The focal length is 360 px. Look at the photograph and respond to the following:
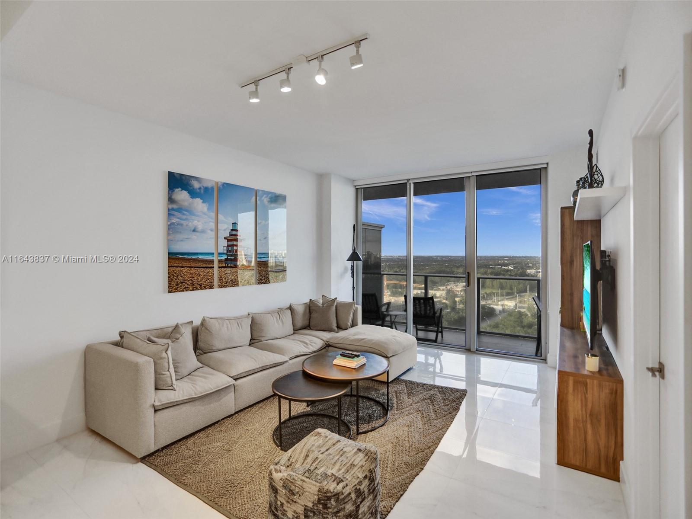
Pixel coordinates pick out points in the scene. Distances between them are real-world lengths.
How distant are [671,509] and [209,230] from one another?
4021 millimetres

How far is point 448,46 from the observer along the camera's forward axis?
2189 millimetres

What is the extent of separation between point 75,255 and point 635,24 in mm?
3997

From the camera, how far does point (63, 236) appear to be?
2.83 metres

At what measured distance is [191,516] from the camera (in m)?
1.99

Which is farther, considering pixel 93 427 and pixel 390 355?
pixel 390 355

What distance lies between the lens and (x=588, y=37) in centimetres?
210

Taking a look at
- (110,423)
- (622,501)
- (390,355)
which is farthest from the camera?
(390,355)

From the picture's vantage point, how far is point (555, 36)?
2096mm

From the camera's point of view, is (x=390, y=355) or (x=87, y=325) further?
(x=390, y=355)

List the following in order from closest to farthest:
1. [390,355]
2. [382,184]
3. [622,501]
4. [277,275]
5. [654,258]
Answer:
[654,258], [622,501], [390,355], [277,275], [382,184]

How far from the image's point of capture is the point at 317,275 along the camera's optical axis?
5.72 meters

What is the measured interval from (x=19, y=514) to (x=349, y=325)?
137 inches

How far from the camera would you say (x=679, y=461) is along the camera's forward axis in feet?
4.88

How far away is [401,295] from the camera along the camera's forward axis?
19.4 feet

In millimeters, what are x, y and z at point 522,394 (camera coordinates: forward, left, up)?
(3707, -1825, -1391)

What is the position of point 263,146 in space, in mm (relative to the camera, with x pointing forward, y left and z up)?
(4215, 973, 1323)

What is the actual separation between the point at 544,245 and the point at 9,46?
5.48 m

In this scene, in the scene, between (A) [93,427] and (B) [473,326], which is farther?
(B) [473,326]

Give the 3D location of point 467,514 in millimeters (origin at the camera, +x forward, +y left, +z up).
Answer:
(2014, -681, -1428)

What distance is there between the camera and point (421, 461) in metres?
2.51

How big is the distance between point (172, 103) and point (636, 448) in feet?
12.6

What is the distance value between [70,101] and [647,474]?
449 centimetres
